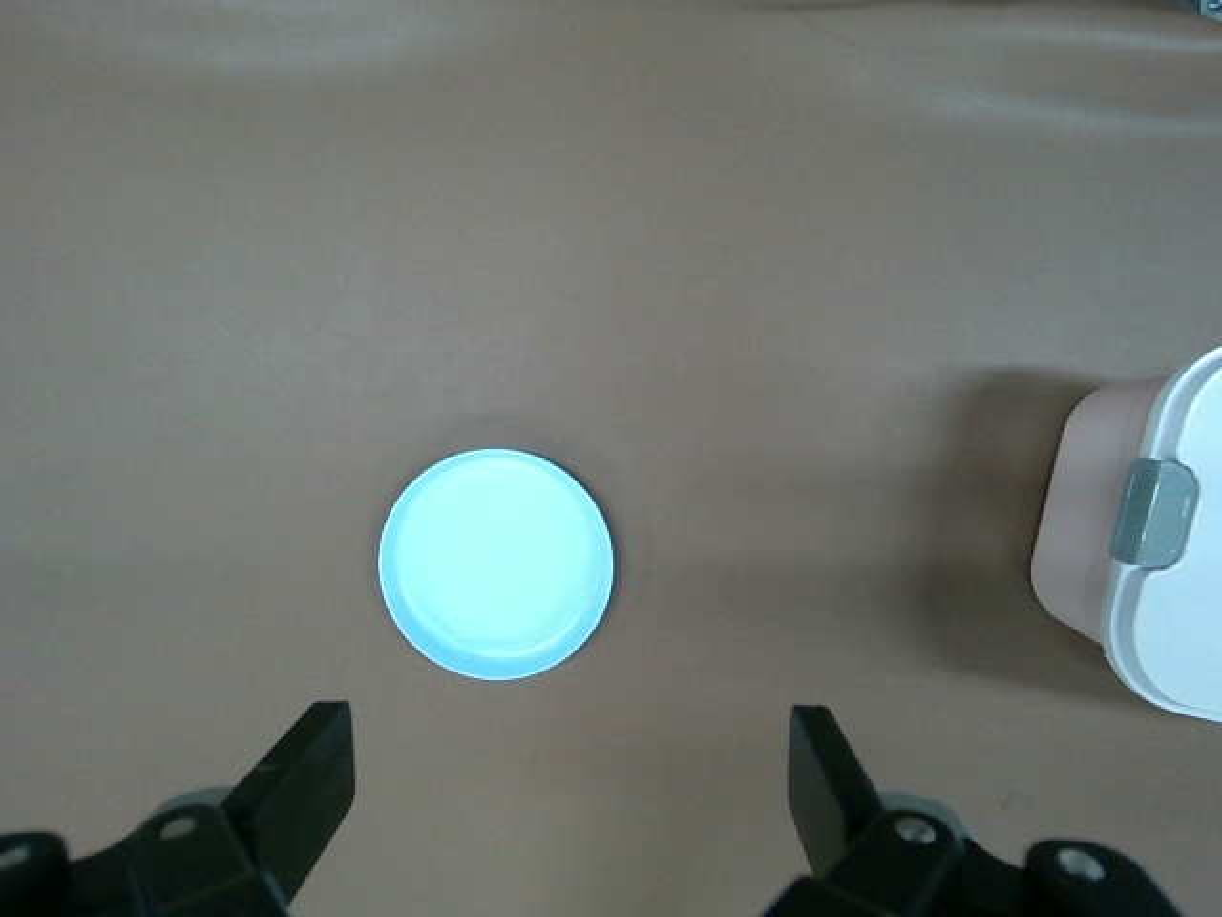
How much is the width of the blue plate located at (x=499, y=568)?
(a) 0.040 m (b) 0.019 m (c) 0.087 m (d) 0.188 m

(d) 0.188 m

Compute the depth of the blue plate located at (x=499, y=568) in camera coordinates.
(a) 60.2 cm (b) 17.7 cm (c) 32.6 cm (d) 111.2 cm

(a) 60.2 cm

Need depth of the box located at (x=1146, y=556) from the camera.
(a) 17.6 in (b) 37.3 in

(a) 17.6 in

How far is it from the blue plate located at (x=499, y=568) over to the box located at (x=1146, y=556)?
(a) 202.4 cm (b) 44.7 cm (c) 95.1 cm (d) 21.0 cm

(b) 44.7 cm

